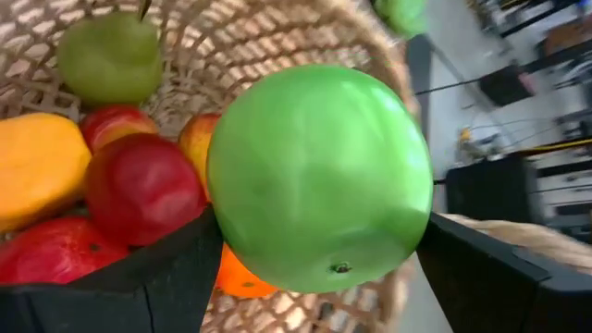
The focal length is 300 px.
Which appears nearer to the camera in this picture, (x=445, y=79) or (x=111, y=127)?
(x=111, y=127)

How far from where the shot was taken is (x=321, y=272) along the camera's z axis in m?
0.089

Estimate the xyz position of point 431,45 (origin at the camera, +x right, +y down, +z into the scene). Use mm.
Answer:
(1315, -1179, 2851)

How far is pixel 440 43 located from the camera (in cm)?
297.4

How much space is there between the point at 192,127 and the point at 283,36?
0.388ft

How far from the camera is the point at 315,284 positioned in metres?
0.093

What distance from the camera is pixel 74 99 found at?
272 mm

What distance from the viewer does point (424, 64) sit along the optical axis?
266.4 centimetres

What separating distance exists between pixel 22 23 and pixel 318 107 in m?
0.265

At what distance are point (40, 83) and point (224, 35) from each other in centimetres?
17.0

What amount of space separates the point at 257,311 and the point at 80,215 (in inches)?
6.78

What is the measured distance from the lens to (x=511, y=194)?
2007 mm

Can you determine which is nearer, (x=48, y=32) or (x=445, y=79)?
(x=48, y=32)

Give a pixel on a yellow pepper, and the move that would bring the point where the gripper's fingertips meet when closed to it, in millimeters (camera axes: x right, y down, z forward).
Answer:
(37, 166), offset (-177, -20, 84)

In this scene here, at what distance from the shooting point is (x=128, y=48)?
23.9 cm

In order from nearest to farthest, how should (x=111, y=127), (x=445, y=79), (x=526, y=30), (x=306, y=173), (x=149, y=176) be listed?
(x=306, y=173)
(x=149, y=176)
(x=111, y=127)
(x=445, y=79)
(x=526, y=30)

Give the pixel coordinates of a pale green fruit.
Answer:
(109, 57)

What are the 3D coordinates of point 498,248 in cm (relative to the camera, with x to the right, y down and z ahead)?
(5.1, 2.0, 7.4)

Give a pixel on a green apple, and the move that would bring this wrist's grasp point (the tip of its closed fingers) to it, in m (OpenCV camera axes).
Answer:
(319,176), offset (-0.004, -0.017, -0.031)

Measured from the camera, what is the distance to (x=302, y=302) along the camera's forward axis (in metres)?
0.274
